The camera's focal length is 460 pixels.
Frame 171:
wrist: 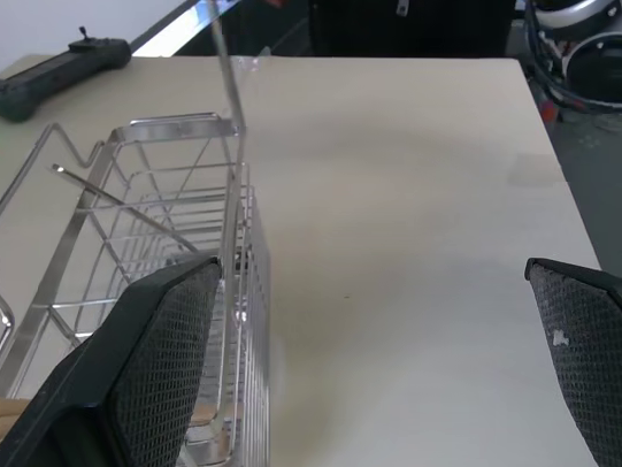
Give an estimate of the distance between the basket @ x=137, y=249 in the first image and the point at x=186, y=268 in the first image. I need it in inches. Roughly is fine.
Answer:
Around 12 inches
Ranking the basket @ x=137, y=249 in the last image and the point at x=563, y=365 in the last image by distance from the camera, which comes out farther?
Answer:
The basket @ x=137, y=249 in the last image
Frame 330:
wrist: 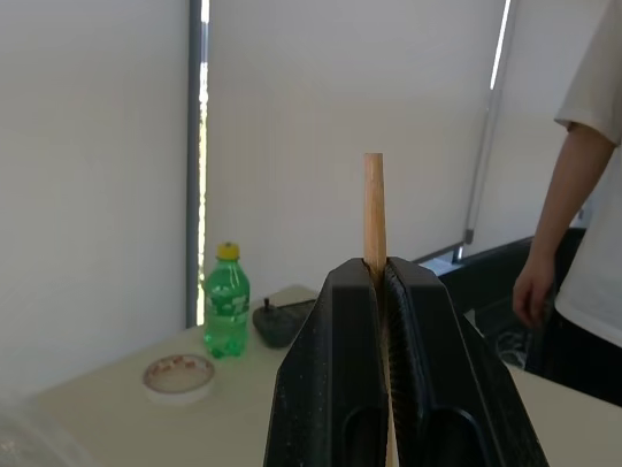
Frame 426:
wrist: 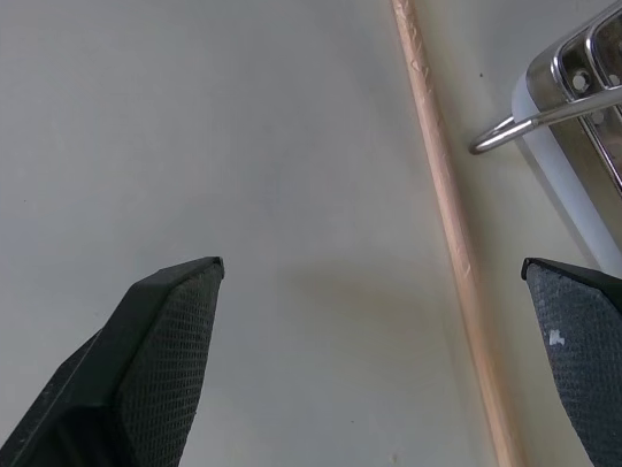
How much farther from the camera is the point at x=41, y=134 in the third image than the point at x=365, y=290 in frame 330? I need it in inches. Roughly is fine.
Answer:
2 inches
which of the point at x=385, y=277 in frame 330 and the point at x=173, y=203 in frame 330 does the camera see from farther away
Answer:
The point at x=173, y=203 in frame 330
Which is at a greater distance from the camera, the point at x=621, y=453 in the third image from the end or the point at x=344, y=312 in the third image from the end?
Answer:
The point at x=344, y=312 in the third image from the end
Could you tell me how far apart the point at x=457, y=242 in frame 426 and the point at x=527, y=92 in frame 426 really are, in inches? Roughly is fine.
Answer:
Around 2 inches
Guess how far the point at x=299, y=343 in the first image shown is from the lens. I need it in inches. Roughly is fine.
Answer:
Around 13 inches
